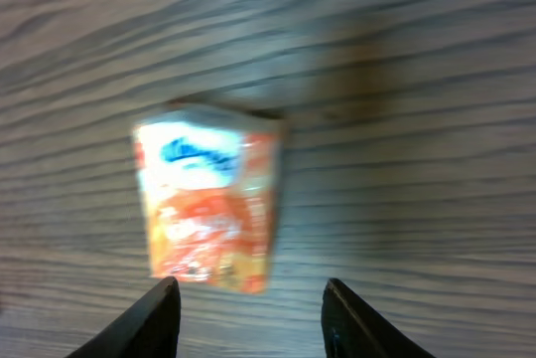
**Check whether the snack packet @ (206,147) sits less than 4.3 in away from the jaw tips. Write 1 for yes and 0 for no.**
1

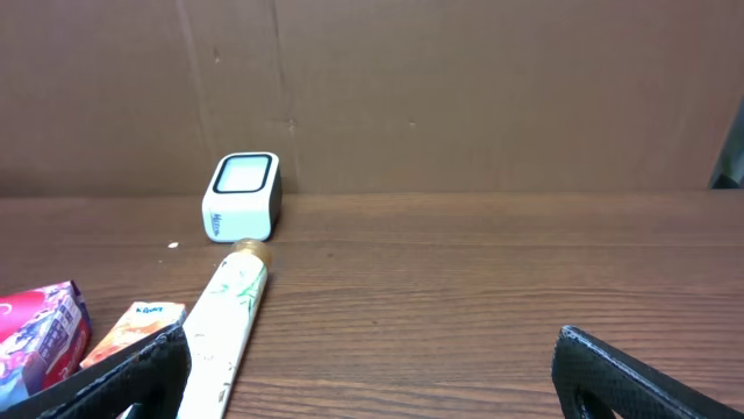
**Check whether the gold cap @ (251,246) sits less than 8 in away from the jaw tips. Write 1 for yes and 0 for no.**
0

